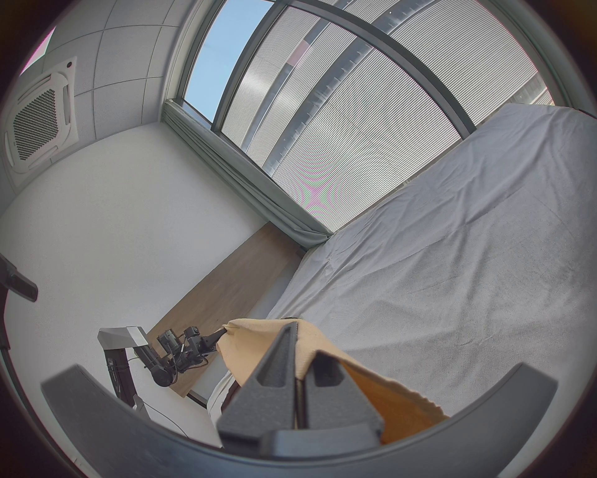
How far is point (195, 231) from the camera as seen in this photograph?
1.135 m

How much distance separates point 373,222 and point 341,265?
1.059 ft

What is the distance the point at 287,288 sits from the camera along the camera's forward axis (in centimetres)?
113.9

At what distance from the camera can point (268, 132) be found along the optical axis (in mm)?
1199

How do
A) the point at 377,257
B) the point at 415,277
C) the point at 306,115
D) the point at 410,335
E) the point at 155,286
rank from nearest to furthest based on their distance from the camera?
1. the point at 410,335
2. the point at 415,277
3. the point at 377,257
4. the point at 155,286
5. the point at 306,115

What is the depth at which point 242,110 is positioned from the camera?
3.882ft

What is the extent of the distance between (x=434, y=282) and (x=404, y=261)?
14.3cm

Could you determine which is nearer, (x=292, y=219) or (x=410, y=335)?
(x=410, y=335)

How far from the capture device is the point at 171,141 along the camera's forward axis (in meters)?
1.360

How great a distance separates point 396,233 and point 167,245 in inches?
54.42

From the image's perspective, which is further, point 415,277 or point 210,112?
point 210,112

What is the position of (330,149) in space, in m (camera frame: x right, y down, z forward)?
(0.239, -0.657, 1.078)

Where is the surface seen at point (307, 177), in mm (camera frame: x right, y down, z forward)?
(75, -502, 1264)

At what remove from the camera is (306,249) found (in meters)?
1.538

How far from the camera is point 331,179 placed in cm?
119.4

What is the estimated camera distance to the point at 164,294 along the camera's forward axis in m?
0.800

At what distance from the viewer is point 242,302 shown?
103.9 centimetres

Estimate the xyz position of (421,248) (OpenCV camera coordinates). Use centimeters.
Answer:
(37.4, 2.8, 41.6)

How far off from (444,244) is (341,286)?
40.4 cm

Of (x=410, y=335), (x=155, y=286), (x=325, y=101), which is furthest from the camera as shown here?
(x=325, y=101)

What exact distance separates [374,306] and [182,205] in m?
1.486

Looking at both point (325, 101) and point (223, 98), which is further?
point (223, 98)

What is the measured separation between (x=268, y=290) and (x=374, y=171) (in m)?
1.180
